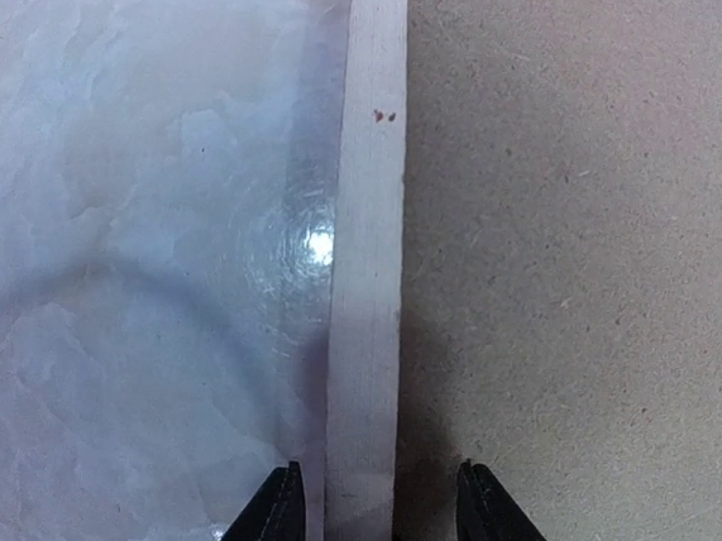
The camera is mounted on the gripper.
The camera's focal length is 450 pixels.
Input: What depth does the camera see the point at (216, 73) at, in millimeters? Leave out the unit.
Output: 121
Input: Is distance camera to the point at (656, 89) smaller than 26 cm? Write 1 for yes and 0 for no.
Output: 1
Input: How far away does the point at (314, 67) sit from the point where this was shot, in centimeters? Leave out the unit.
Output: 12.2
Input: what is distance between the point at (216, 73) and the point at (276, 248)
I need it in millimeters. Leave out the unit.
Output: 58
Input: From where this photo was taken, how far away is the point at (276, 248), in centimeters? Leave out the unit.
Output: 11.6
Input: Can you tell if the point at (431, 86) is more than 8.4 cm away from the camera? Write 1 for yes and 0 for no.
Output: 1
